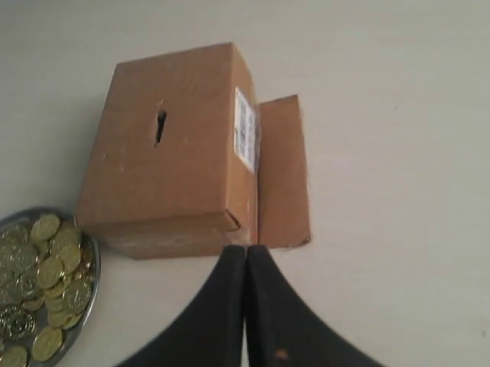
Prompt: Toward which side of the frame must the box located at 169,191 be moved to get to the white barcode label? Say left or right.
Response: right

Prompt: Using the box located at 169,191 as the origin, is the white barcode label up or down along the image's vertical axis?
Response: up

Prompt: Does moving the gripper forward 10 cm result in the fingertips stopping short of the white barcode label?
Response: yes

